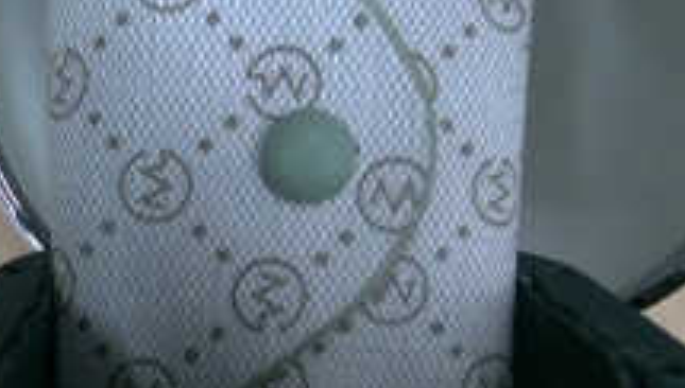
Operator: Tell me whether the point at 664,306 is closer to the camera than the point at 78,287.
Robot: No.
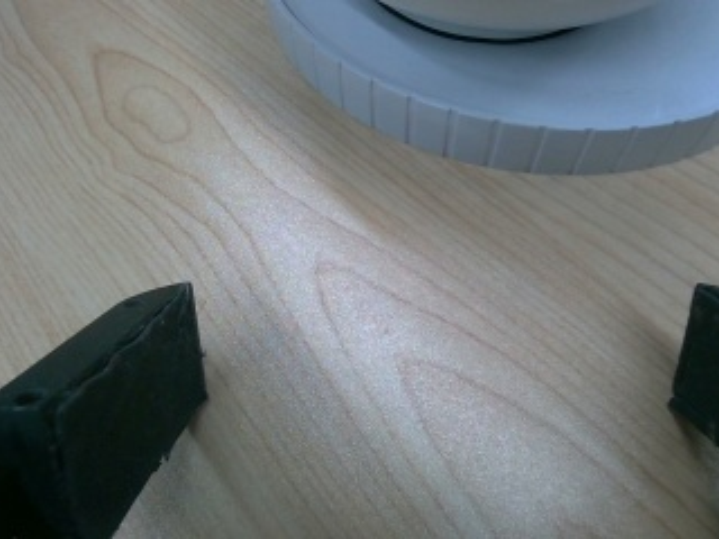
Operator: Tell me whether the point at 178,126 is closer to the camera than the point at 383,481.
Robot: No.
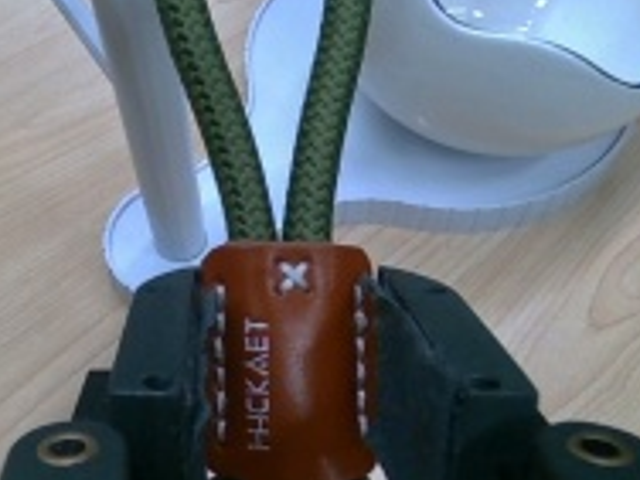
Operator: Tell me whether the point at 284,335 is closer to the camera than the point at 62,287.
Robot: Yes.
